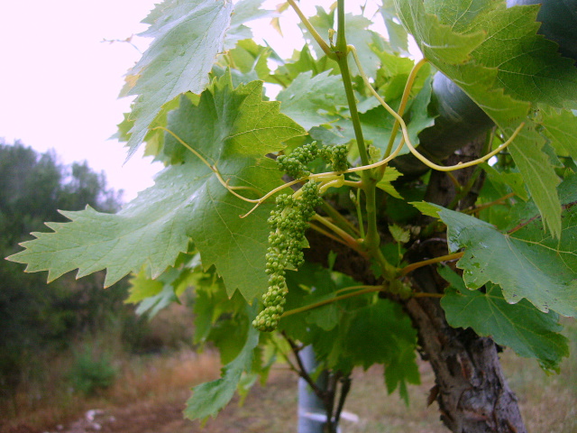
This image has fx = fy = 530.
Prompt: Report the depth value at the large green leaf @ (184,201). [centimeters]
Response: About 33.2 cm from the camera.

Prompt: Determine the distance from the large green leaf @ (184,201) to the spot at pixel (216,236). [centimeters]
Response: Roughly 3.5 cm.

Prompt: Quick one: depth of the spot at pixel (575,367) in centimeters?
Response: Roughly 42.0 cm.

